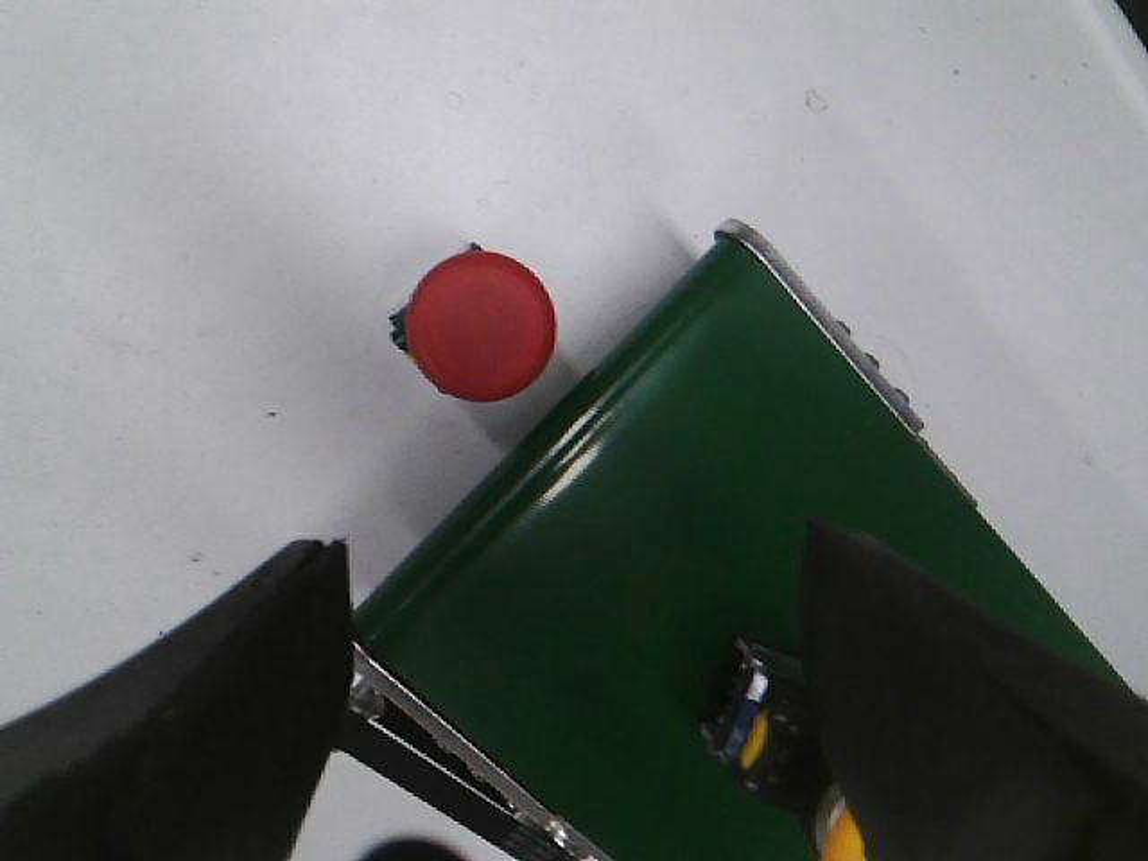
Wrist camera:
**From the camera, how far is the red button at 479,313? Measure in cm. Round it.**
22 cm from the camera.

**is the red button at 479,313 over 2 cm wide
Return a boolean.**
True

